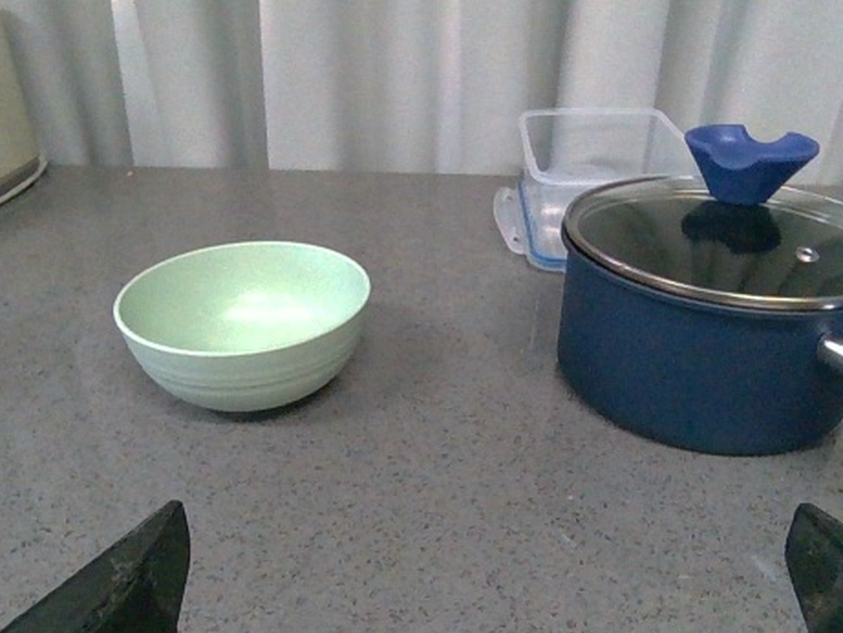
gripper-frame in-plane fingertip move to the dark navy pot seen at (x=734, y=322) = Right: 5.2 inches / down: 3.0 inches.
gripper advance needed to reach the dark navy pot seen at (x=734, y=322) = 8.2 inches.
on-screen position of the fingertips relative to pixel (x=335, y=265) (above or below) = Below.
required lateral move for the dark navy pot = Right.
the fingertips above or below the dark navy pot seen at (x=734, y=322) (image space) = Below.
